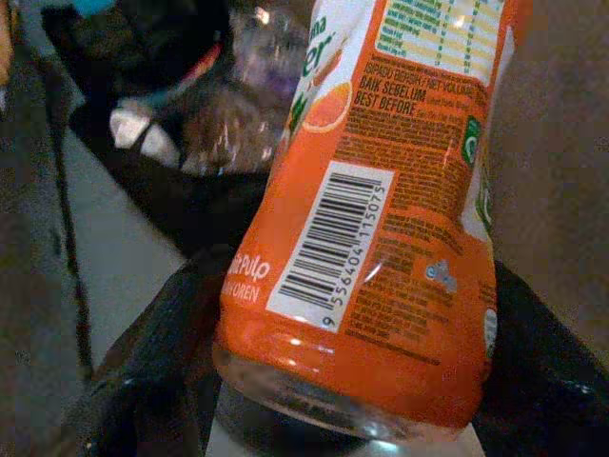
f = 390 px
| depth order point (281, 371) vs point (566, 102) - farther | point (566, 102) |
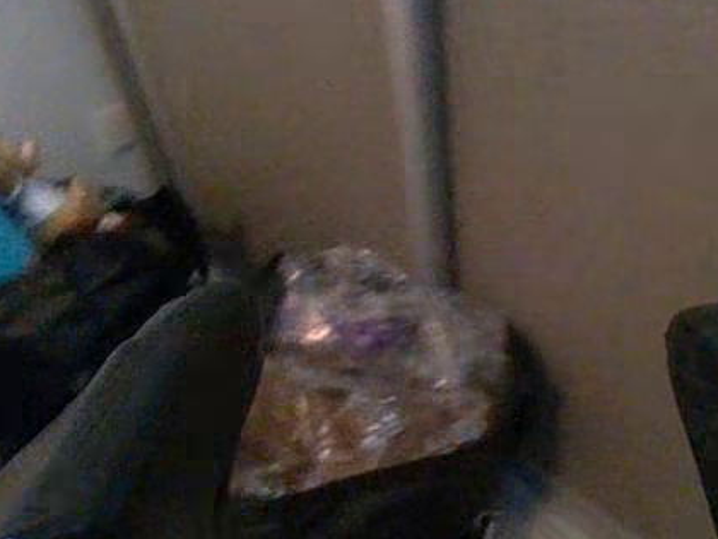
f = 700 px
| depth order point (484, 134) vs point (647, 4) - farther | point (484, 134) |
